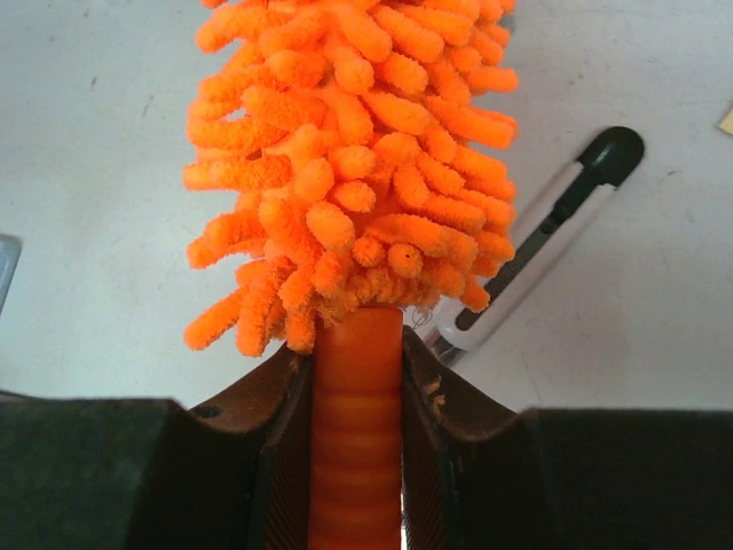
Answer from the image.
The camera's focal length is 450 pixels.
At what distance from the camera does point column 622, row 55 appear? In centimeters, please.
26.1 cm.
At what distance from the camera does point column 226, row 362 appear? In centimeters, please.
28.5 cm.
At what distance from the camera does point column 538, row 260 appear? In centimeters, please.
24.4 cm.
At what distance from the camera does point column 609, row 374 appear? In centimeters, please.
23.6 cm.
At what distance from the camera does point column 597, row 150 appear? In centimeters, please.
24.4 cm.
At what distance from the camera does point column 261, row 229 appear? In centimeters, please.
11.4 cm.
